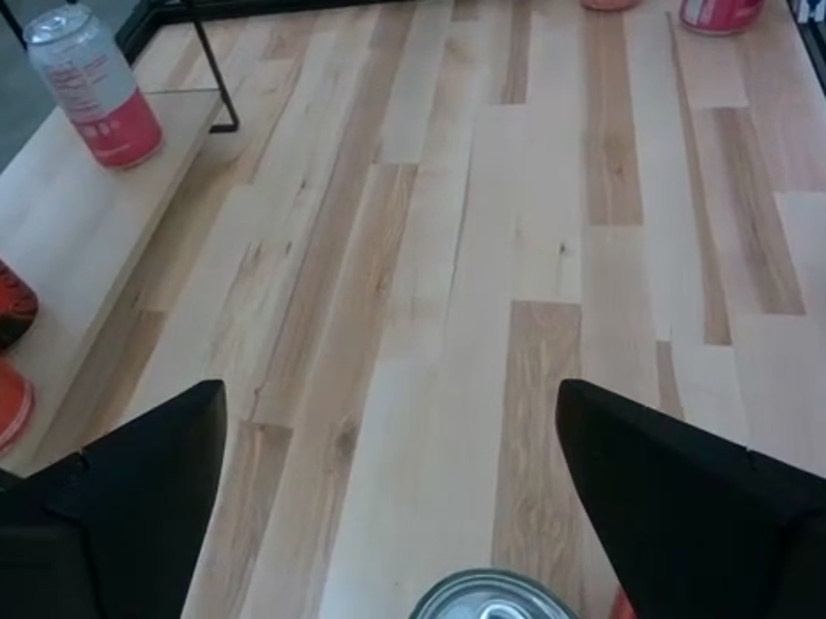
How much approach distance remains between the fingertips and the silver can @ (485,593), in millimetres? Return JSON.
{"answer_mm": 49}

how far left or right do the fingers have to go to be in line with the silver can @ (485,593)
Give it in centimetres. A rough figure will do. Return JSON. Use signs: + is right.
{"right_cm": 4}

